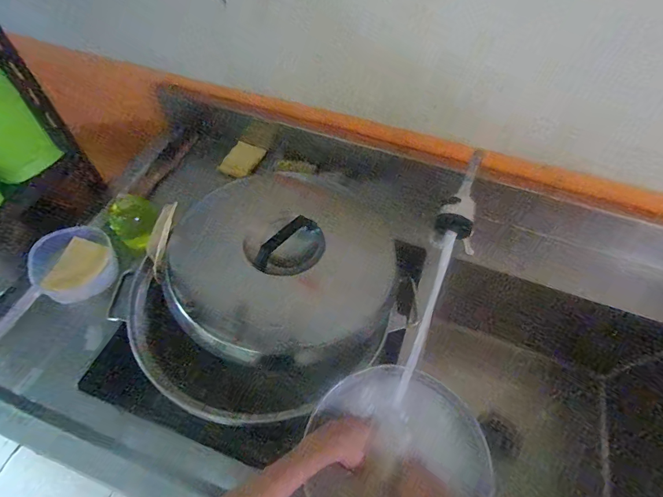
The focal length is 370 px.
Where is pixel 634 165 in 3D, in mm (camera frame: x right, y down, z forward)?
(715, -196, 869)

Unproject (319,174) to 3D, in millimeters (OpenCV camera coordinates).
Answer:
(-29, -173, 857)

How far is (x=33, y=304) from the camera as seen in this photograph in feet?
2.188

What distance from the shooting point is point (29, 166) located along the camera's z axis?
2.433 ft

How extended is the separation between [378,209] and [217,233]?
1.194 ft

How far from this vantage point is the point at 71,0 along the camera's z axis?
2.252 ft

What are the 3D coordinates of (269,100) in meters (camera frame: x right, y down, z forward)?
(-0.133, -0.317, 0.789)

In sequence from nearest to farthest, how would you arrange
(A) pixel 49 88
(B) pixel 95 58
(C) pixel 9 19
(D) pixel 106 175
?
(C) pixel 9 19, (A) pixel 49 88, (B) pixel 95 58, (D) pixel 106 175

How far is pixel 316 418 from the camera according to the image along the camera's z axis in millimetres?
485

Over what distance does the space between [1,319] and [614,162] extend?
1.333 m

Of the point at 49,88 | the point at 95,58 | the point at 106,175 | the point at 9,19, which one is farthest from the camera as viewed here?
the point at 106,175

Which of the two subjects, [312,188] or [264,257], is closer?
[264,257]

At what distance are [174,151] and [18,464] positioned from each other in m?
1.240

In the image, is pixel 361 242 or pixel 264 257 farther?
pixel 361 242

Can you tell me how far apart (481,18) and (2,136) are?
903 millimetres

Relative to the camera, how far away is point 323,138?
82.7 cm

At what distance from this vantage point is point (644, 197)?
0.839m

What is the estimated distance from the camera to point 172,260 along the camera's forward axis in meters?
0.710

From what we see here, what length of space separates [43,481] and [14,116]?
125.5 centimetres

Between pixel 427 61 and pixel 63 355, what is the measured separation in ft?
2.835

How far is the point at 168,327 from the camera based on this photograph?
0.636m

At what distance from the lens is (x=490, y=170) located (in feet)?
2.576
